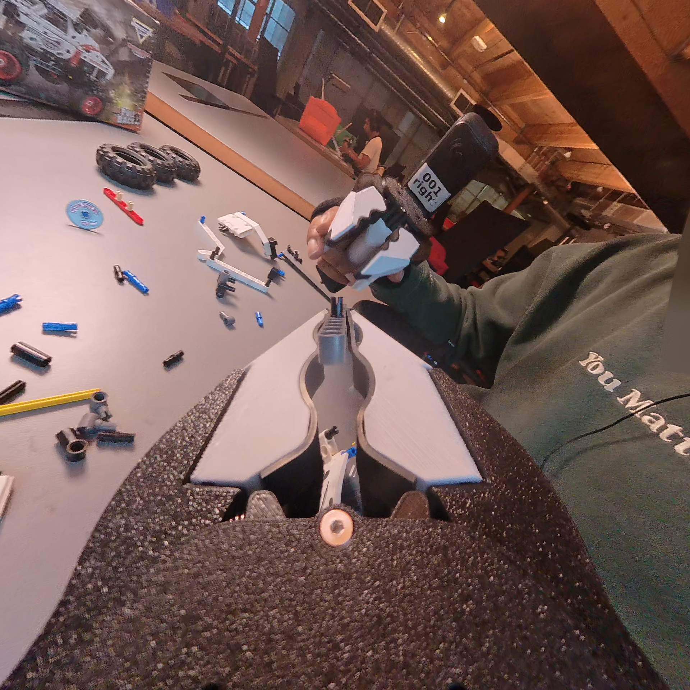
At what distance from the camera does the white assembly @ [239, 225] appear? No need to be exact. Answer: 385 mm.
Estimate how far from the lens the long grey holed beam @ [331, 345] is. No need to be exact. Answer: 112 mm.
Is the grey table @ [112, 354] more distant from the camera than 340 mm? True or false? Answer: False.
